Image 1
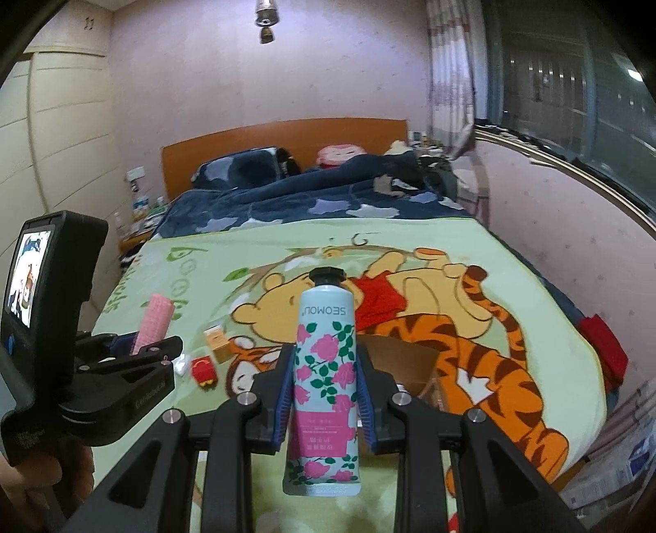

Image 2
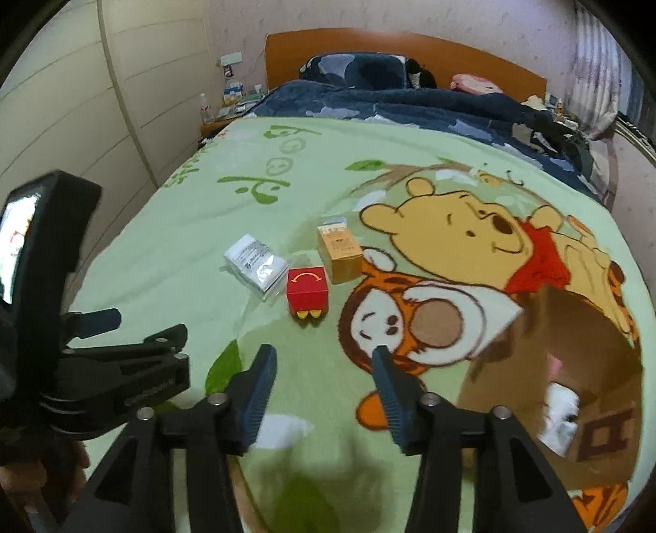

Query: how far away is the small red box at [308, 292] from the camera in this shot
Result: 31.1cm.
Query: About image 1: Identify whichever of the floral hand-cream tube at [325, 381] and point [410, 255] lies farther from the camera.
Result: Point [410, 255].
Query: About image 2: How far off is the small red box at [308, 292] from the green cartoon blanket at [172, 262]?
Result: 27.4cm.
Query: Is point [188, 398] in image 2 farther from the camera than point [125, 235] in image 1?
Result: No.
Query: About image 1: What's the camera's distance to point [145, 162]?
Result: 144.9cm.
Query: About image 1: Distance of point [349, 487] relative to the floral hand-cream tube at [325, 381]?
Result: 5.0cm.
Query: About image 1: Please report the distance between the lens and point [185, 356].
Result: 52.7cm.
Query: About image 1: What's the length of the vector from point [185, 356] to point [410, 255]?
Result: 77.0cm.
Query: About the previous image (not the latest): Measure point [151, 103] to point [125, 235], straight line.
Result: 103.6cm.
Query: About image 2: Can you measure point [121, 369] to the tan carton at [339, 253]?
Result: 29.0cm.
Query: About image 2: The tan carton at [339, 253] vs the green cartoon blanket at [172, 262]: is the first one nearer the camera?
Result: Yes.
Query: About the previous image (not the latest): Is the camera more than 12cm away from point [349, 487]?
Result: No.
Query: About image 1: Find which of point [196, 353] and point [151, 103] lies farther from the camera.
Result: Point [151, 103].
